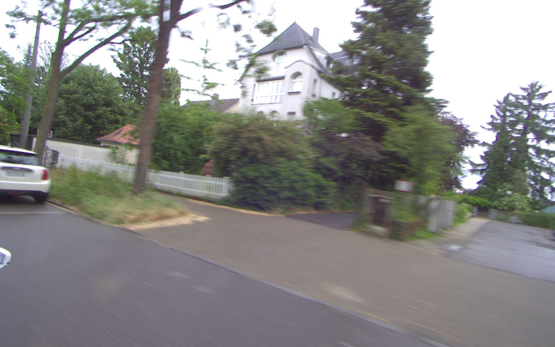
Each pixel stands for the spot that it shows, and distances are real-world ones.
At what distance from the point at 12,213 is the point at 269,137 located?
24.5 ft

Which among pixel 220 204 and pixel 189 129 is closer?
pixel 220 204

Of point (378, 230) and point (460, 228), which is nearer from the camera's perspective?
point (378, 230)

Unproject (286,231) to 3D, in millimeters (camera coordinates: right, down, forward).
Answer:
(194, 1296, 7601)

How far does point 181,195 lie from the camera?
12079 mm

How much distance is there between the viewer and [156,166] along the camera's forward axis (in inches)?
533

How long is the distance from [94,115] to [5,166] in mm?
29759

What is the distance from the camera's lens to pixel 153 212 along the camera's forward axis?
7.50m

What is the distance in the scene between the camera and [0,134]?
2417cm

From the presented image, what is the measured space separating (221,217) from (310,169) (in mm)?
5379

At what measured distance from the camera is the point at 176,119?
13889mm

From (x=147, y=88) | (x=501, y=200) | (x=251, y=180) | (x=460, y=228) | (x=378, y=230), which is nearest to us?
(x=147, y=88)

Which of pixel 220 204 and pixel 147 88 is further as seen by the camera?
pixel 220 204

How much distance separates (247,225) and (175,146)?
7.31m

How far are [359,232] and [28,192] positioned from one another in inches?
365

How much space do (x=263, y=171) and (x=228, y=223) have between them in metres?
2.87

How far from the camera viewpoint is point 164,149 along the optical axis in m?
13.0

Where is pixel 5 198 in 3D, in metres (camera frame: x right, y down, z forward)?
(-7.87, 0.47, 8.21)

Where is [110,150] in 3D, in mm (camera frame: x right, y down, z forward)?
(-14218, -2529, 24056)

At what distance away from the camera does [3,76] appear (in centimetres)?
1501

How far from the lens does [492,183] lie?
39143 mm

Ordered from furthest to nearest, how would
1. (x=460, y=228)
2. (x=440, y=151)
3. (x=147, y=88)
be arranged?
(x=460, y=228) > (x=440, y=151) > (x=147, y=88)

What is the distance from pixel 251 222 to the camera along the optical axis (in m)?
8.33
